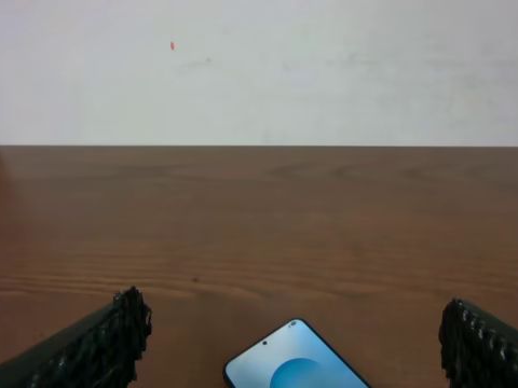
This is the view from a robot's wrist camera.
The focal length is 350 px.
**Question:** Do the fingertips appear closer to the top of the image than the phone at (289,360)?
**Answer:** yes

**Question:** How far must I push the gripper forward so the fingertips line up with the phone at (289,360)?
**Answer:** 10.7 cm

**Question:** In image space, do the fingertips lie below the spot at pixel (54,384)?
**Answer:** no

